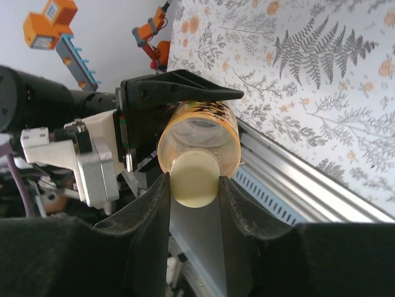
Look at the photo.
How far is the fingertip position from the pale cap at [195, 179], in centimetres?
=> 0.8 cm
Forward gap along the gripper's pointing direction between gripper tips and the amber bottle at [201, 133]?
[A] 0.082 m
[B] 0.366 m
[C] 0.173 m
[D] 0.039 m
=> D
